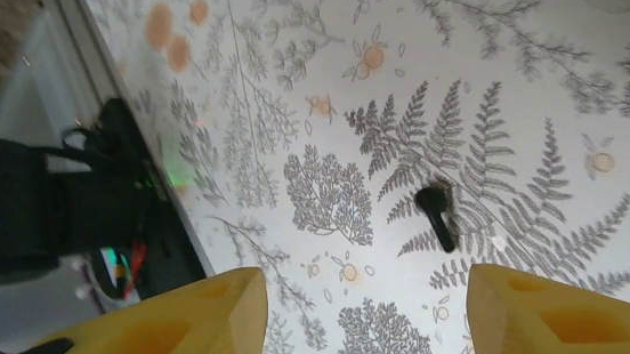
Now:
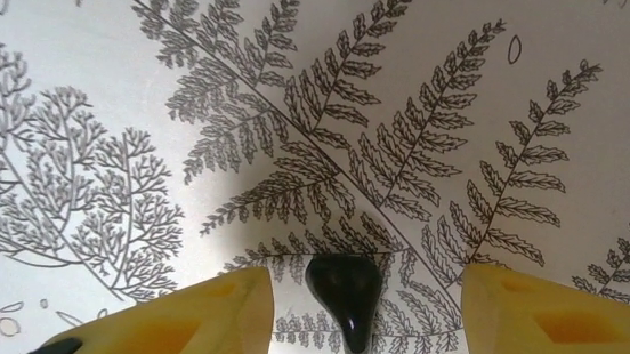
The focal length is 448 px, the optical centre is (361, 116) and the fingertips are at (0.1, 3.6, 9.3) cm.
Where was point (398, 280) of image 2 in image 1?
[457, 201]
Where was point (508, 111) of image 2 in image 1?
[473, 111]
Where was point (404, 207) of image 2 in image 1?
[449, 164]
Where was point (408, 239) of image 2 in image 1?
[455, 179]
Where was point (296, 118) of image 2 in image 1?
[401, 140]
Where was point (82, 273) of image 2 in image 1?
[338, 234]
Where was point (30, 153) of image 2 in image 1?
[319, 184]
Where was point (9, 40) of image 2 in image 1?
[313, 142]
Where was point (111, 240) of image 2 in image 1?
[347, 214]
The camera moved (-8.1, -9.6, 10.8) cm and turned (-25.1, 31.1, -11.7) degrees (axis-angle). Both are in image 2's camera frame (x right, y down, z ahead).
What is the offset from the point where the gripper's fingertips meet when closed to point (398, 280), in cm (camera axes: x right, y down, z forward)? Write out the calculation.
In image 1: (457, 201)
Lens distortion: small
Corrected for the turn = (457, 201) rotated by (25.1, -31.1, 11.7) degrees = (205, -11)
Disparity in y = -11 - 280 = -291 px
Pixels from centre = -11 - 116 = -127 px
Depth = (focal length * move down - pixels from centre * move ahead) / disparity = (448 * (-9.6) - (-127) * 10.8) / (-291) = (-4300.8 - (-1371.6)) / (-291) = -2929.2 / (-291) = 10.1 cm
Right of the camera = (x - centre x) * depth / focal length = (398 - 361) * 10.1 / 448 = 0.8 cm
Down from the camera = (y - centre y) * depth / focal length = (280 - 116) * 10.1 / 448 = 3.7 cm
From the fingertips = (right, down, depth) - fingertips = (0.8, 3.7, 10.1) - (0.1, 3.6, 9.3) = (0.7, 0.1, 0.8) cm
Would the fingertips close on that exact spot? maybe
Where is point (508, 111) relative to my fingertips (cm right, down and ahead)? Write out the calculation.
In image 1: (473, 111)
Lens distortion: small
Corrected for the turn = (473, 111) rotated by (25.1, -31.1, 11.7) degrees = (241, -106)
Disparity in x = 241 - 508 = -267 px
Pixels from centre = 241 - 361 = -120 px
Depth = (focal length * move right - pixels from centre * move ahead) / disparity = (448 * (-8.1) - (-120) * 10.8) / (-267) = (-3628.8 - (-1296)) / (-267) = -2332.8 / (-267) = 8.7 cm
Right of the camera = (x - centre x) * depth / focal length = (508 - 361) * 8.7 / 448 = 2.9 cm
Down from the camera = (y - centre y) * depth / focal length = (111 - 116) * 8.7 / 448 = -0.1 cm
From the fingertips = (right, down, depth) - fingertips = (2.9, -0.1, 8.7) - (0.1, 3.6, 9.3) = (2.8, -3.7, -0.6) cm
Would the fingertips close on that exact spot? no
